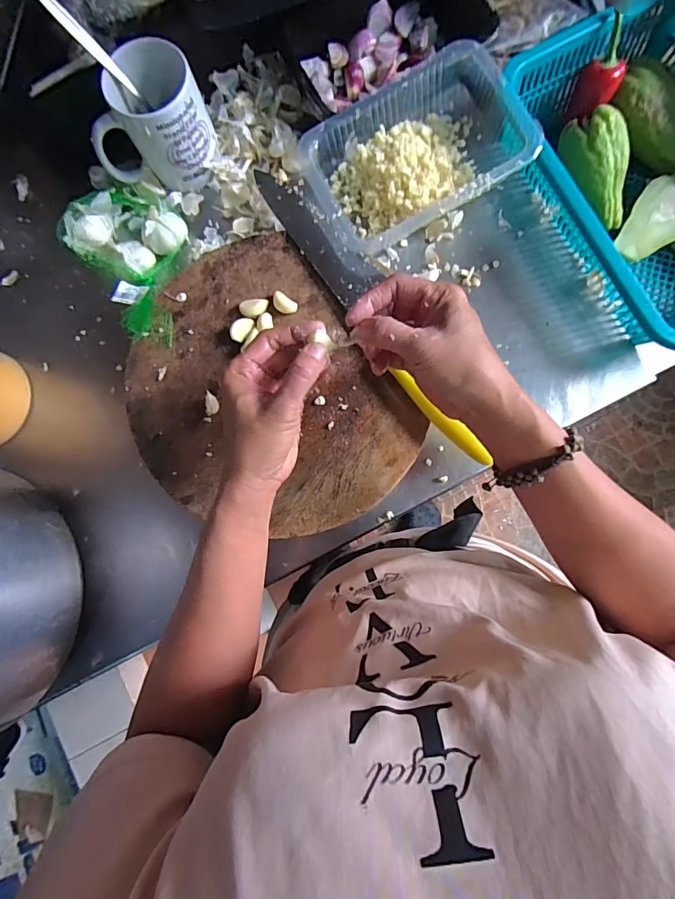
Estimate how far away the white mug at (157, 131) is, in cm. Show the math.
Edge pixels: (163, 38), (164, 187)
True size ≈ 14.7 cm
Size in pixels = √((164 - 163)² + (187 - 38)²) = 149 px
Focal length ≈ 430 px
Distance = focal length × true size / size in pixels = 430 × 14.7 / 149 = 42.4 cm
